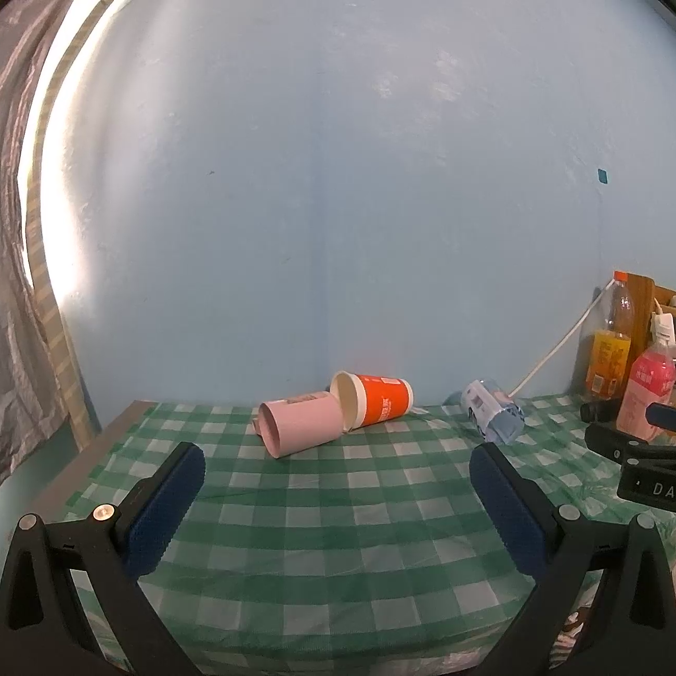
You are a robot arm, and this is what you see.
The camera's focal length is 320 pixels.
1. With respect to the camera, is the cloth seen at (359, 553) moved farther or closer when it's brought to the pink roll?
farther
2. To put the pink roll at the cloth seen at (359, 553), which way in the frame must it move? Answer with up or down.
down
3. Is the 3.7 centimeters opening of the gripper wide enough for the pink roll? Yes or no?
no
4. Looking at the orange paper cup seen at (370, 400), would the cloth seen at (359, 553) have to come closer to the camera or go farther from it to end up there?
farther
